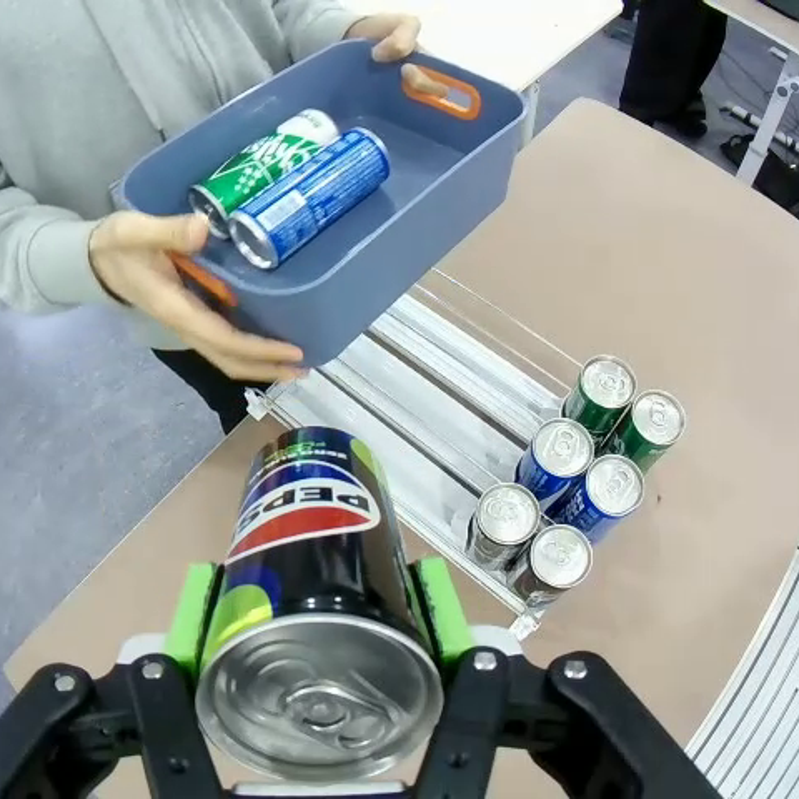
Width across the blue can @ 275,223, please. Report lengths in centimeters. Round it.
The span of the blue can @ 275,223 from edge to edge is 5cm.
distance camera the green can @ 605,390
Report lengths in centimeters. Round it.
Along the camera's viewing axis, the green can @ 605,390 is 48cm out.
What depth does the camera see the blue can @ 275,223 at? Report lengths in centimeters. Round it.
The depth of the blue can @ 275,223 is 41cm.
